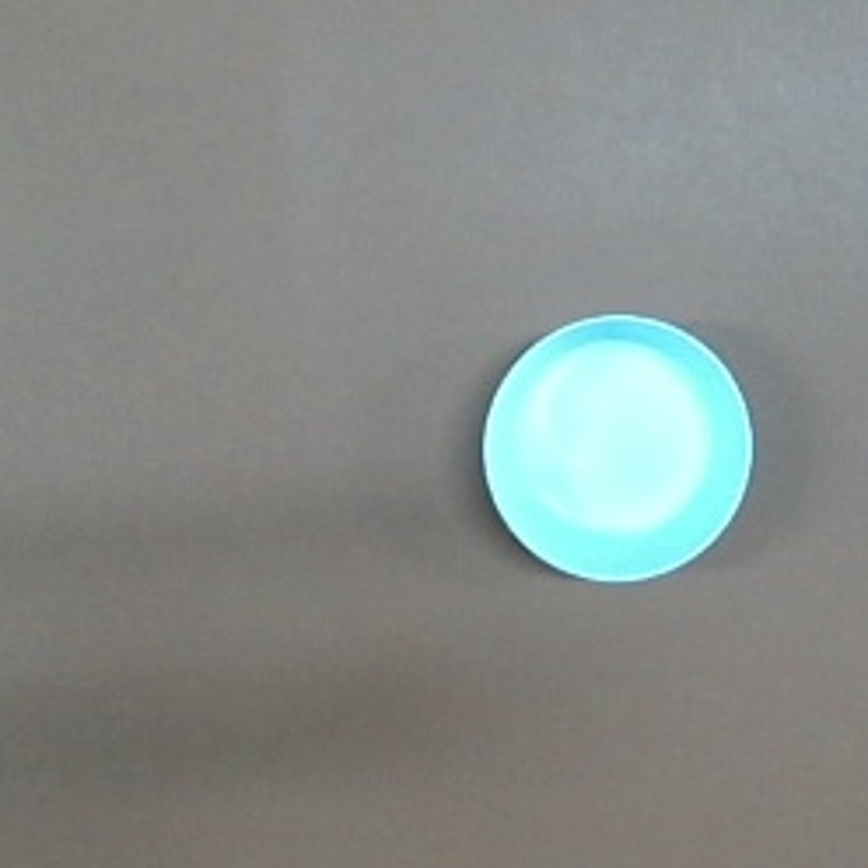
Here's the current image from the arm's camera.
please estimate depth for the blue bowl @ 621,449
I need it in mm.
633mm

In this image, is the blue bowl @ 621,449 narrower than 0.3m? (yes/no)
yes

